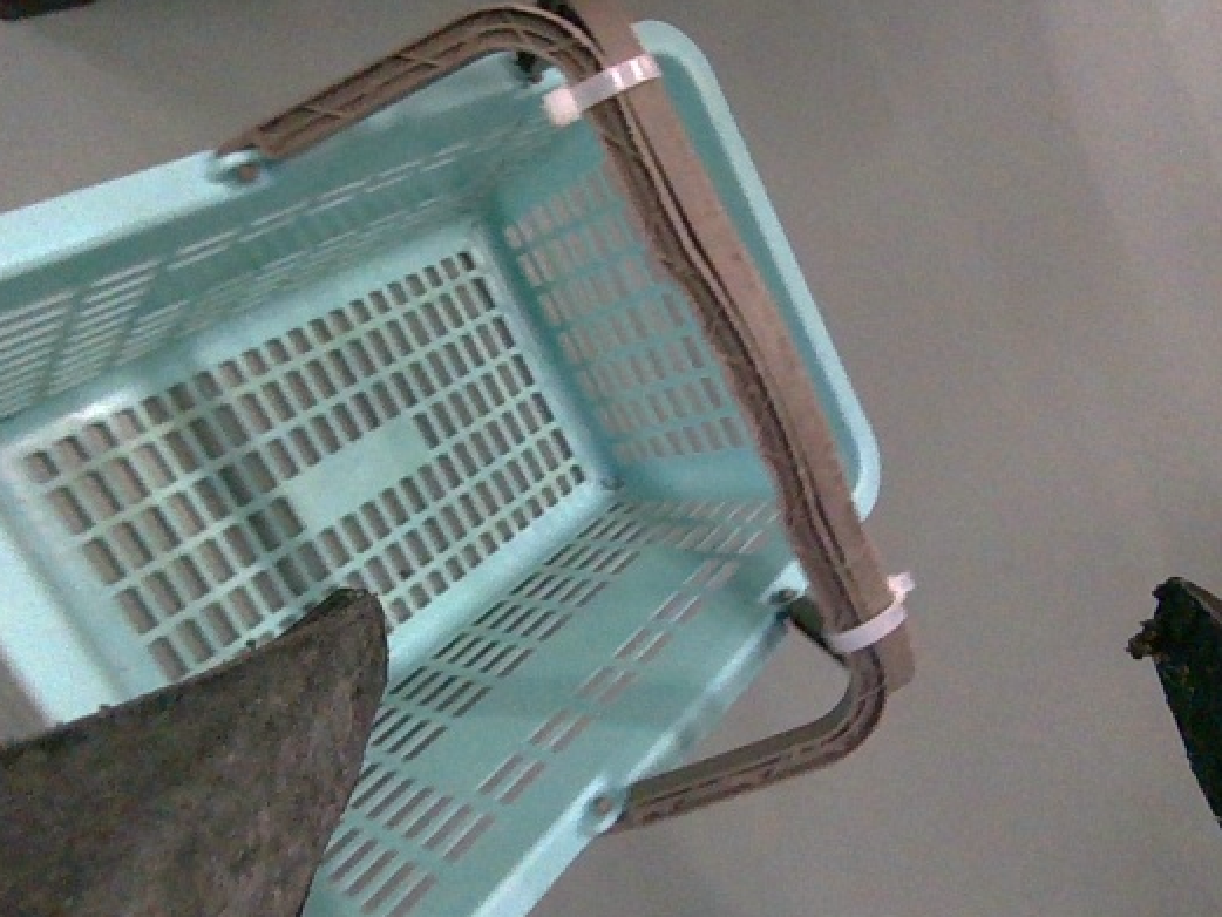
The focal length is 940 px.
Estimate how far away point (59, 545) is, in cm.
42.5
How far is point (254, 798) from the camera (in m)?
0.079
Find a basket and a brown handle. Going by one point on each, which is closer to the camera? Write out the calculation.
Basket: at (395, 345), depth ≈ 53.7 cm
Brown handle: at (578, 34), depth ≈ 26.5 cm
Depths: 26.5 < 53.7
Closer to the camera: brown handle
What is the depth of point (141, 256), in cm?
29.9
